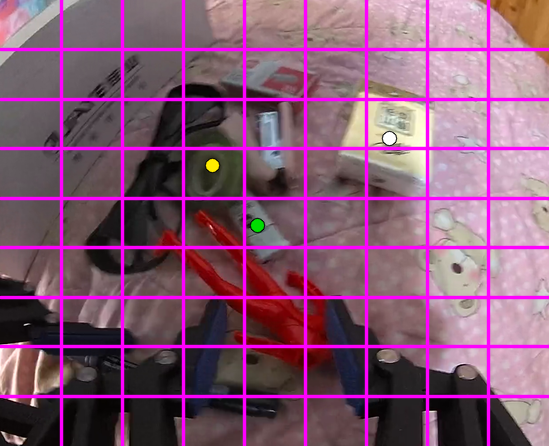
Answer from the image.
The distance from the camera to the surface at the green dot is 148 mm.
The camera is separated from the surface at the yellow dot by 154 mm.
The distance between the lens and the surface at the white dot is 145 mm.
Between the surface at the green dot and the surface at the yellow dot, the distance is 44 mm.
